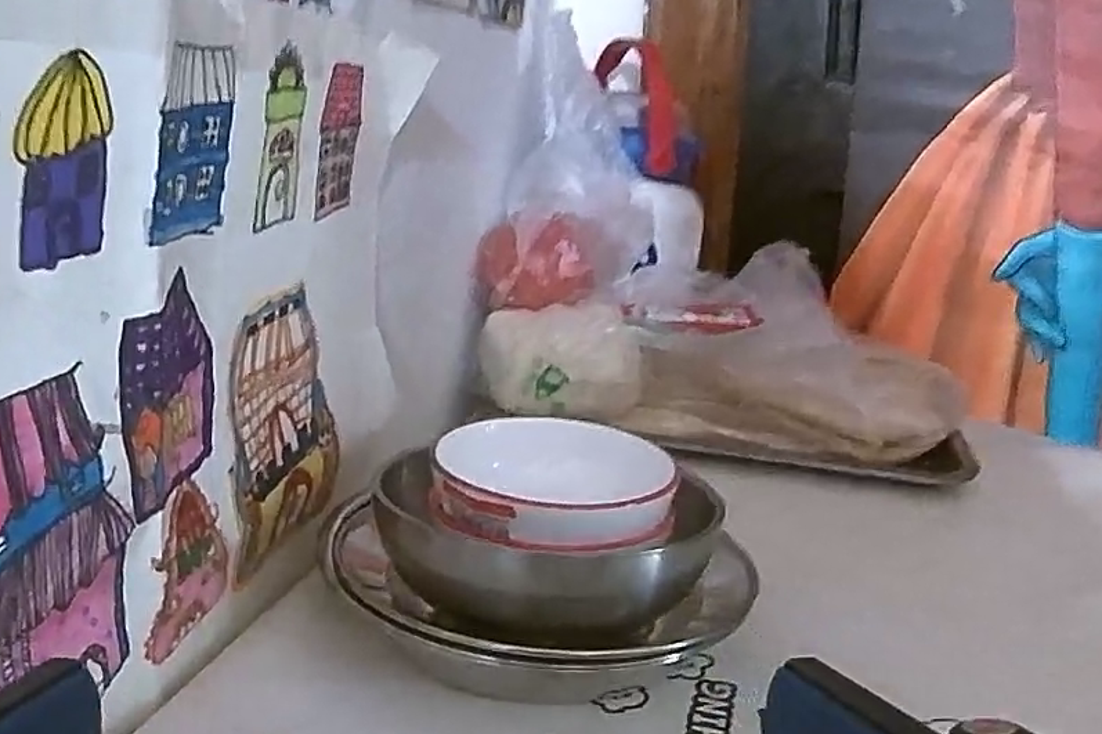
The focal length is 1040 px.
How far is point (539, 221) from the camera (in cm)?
61.3
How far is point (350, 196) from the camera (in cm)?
43.5
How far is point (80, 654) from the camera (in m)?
0.29
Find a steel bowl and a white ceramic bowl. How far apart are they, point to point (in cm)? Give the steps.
Steel bowl: at (509, 592), depth ≈ 33.3 cm
White ceramic bowl: at (533, 487), depth ≈ 34.9 cm
Offset in the image plane ≈ 3.4 cm
Depth offset = 34.9 - 33.3 = 1.6 cm
Total distance = √(offset in the image plane² + depth offset²) = √(3.4² + 1.6²) = 3.8 cm
